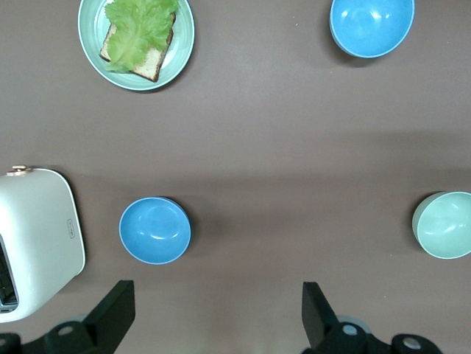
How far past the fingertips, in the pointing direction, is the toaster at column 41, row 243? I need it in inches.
About 11.8 in.
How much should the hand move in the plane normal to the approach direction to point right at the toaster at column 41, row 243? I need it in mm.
316 mm to the left / 69 mm down.
